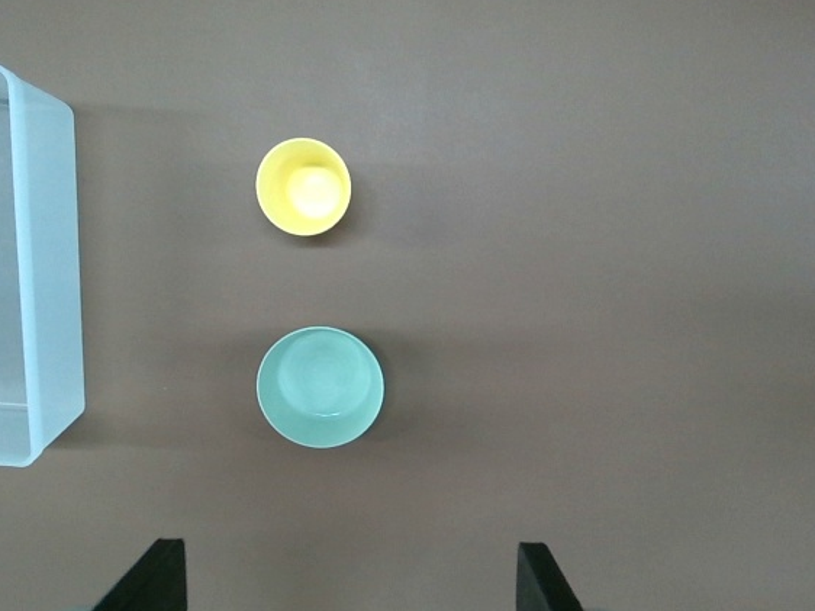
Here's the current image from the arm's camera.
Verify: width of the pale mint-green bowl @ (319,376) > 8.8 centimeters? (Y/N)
Y
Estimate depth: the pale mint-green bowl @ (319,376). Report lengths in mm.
579 millimeters
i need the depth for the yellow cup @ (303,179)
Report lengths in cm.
53.1 centimeters
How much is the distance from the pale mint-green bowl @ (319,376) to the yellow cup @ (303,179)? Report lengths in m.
0.196 meters
